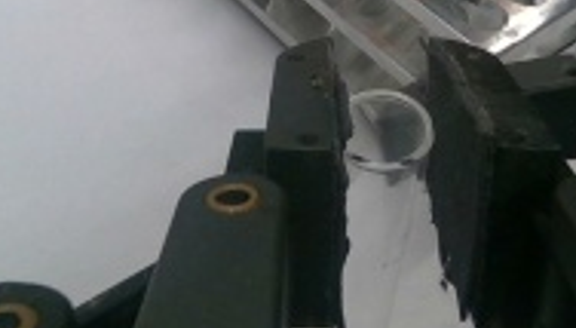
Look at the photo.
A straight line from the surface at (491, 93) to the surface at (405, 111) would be 0.026 m long.
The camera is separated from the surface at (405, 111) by 0.116 m.
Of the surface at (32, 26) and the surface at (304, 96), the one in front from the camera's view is the surface at (304, 96).
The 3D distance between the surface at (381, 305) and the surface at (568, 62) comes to 0.061 m.
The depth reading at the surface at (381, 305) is 0.135 m.
